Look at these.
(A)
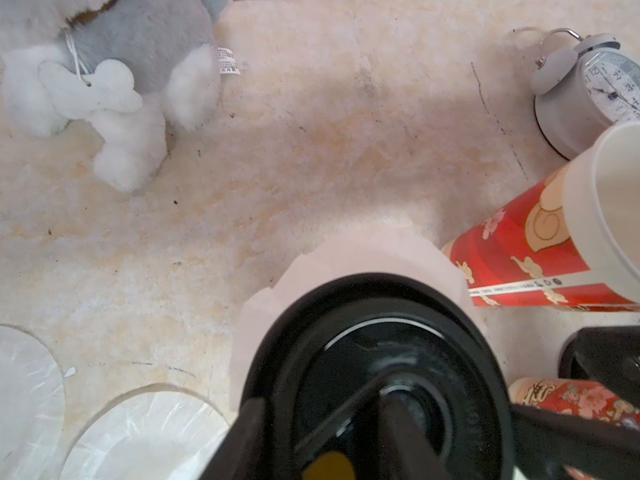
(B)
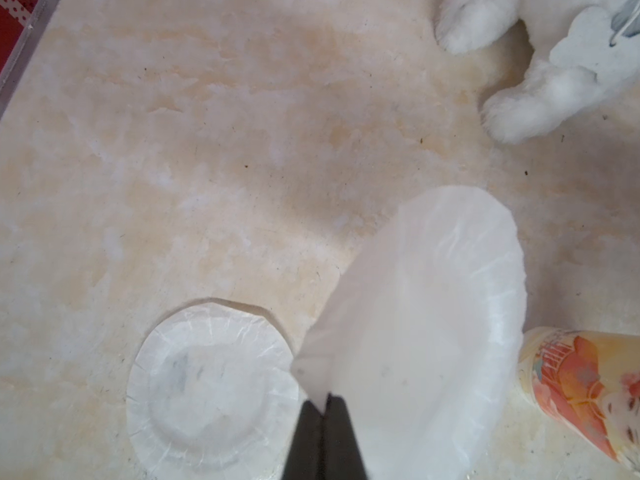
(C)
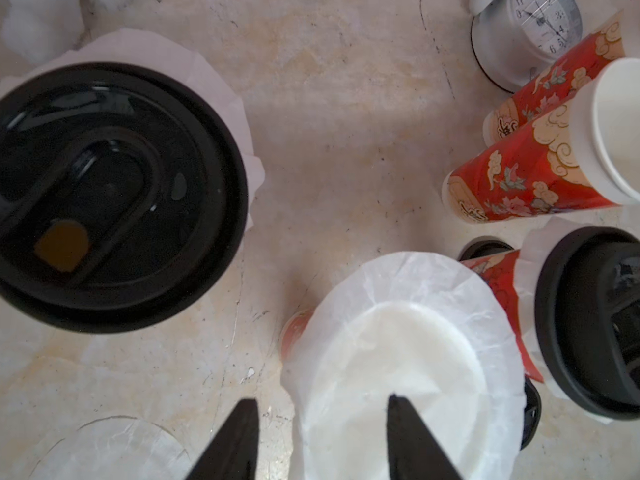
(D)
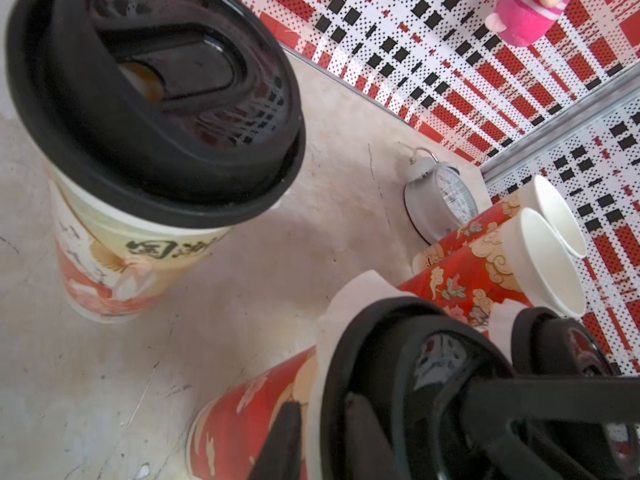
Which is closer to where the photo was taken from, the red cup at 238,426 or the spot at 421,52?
the red cup at 238,426
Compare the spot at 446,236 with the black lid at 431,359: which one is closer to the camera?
the black lid at 431,359
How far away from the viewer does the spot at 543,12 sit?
about 397 millimetres
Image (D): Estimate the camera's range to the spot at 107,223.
about 93 millimetres
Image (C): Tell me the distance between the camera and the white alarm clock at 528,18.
about 352 millimetres
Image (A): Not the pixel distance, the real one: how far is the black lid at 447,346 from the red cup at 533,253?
about 124 millimetres
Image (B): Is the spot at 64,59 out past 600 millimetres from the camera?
nope
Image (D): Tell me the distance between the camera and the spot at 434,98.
about 610 millimetres
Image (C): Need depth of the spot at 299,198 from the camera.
about 315 millimetres
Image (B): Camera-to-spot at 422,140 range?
about 278 millimetres
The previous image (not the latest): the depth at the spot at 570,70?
about 273 millimetres
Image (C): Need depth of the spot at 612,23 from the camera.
about 243 millimetres
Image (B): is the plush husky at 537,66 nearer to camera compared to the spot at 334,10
yep
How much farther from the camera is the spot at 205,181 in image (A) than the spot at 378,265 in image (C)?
161 millimetres
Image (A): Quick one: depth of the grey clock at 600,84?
about 343 millimetres
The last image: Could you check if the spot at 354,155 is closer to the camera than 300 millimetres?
nope
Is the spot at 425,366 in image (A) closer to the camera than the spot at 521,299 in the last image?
yep
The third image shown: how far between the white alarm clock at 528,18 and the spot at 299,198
about 312 millimetres
